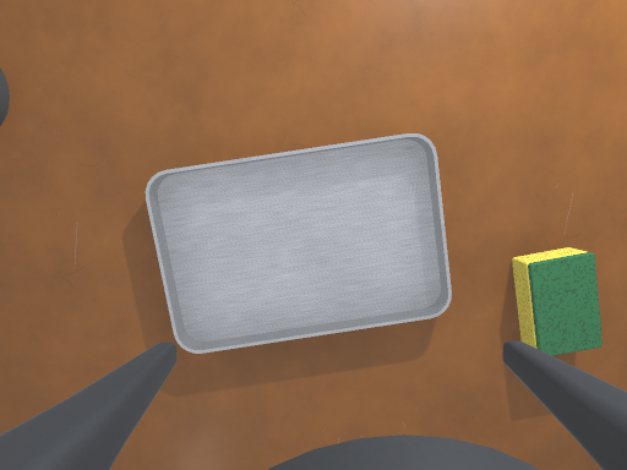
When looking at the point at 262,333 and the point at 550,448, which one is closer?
the point at 262,333

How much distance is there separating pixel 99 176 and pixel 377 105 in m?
0.267

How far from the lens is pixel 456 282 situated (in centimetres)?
38.1

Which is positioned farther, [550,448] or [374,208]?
[550,448]

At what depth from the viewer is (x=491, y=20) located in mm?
350

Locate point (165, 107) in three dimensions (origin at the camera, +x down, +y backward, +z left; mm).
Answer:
(-117, -353, 135)

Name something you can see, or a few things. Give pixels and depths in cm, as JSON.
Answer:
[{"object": "sponge", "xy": [557, 300], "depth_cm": 35.0}, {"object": "tray", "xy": [301, 242], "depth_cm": 36.9}]

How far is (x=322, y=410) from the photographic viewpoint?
39.5cm

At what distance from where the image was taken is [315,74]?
0.352 meters

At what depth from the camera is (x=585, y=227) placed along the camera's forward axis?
37.7 centimetres

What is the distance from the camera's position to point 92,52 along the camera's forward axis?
346 mm

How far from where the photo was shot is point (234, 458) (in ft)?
1.313

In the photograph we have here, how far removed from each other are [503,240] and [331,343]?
0.647 feet

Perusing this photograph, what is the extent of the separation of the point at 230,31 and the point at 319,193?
16.5 cm

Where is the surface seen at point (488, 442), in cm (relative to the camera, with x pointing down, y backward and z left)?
(21.7, -40.4, -18.3)

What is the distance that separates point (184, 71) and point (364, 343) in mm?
309

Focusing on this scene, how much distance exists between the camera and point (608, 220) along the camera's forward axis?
0.376 m
